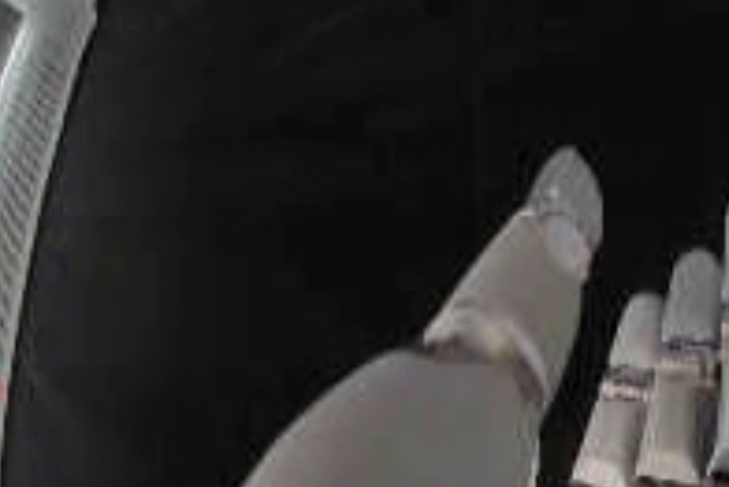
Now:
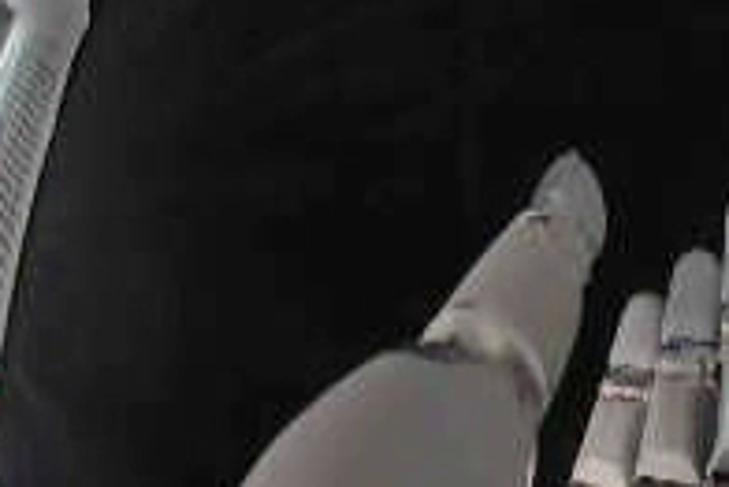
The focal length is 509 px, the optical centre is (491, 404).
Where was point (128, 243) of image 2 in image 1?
[136, 242]
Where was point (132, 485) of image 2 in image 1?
[143, 479]
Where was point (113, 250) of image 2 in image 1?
[121, 249]
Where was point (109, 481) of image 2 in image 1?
[121, 477]
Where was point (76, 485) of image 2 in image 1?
[88, 481]
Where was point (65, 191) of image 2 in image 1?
[72, 192]
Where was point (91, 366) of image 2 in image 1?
[101, 364]
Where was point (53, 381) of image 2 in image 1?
[65, 380]
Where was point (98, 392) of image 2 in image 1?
[109, 389]
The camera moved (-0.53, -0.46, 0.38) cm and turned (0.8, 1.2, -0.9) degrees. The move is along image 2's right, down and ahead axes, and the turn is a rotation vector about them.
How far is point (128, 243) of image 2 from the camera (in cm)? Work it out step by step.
Same point in image 1: (136, 242)
Lens distortion: too large to triangulate
Depth by eye ≈ 79.7 cm
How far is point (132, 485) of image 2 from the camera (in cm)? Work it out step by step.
Same point in image 1: (143, 479)
Lens distortion: too large to triangulate
Depth by eye ≈ 66.9 cm
